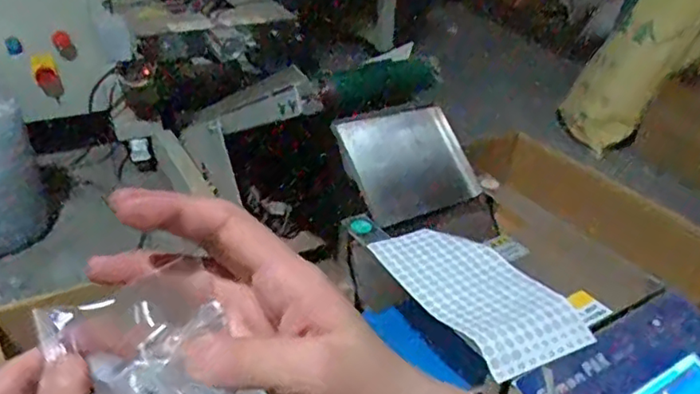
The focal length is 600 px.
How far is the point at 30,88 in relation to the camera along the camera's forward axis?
57.14 inches

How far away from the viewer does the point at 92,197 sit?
55.26 inches

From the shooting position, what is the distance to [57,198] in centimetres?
135.0

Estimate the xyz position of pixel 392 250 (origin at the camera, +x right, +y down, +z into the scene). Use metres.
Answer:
(0.049, 0.061, 0.688)

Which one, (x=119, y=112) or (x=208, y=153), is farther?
(x=119, y=112)

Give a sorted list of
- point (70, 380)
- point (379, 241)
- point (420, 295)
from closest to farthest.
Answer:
point (70, 380) < point (420, 295) < point (379, 241)

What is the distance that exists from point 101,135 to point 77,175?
0.167 metres

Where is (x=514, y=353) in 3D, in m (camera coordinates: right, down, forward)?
(0.151, 0.143, 0.548)

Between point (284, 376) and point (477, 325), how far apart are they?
14.23 inches

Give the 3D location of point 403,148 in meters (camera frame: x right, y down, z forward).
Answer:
(0.074, -0.067, 0.837)

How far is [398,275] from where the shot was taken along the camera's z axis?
65.6 centimetres

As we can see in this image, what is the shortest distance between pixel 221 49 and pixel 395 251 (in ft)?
2.619

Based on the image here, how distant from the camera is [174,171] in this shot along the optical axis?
4.552 ft

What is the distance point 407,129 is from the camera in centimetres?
83.6

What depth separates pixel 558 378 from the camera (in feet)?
1.788

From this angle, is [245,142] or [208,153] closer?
[245,142]

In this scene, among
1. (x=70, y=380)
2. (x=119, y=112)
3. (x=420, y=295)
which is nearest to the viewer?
(x=70, y=380)

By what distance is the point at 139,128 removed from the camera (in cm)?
150.1

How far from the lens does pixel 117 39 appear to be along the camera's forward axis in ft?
4.612

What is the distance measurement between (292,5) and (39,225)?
743mm

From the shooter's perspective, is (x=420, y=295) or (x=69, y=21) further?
(x=69, y=21)

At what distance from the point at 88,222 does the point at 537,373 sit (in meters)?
1.165

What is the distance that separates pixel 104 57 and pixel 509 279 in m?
1.174
